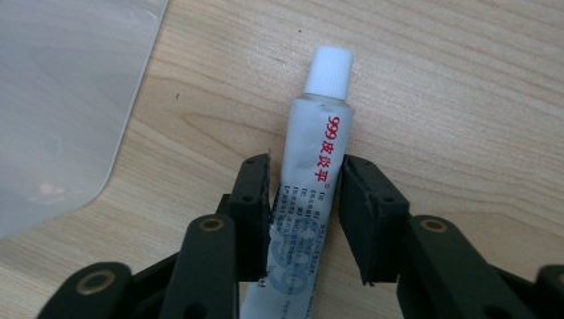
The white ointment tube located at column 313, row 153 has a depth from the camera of 8 centimetres.
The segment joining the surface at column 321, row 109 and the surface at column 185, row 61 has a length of 7 centimetres.
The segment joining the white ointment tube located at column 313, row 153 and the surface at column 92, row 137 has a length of 10 centimetres.
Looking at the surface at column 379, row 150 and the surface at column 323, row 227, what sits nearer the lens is the surface at column 323, row 227.
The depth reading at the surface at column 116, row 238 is 13 centimetres.
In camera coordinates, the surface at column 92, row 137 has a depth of 12 centimetres.
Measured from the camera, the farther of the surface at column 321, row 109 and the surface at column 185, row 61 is the surface at column 185, row 61.
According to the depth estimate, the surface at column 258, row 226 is 7 centimetres from the camera.
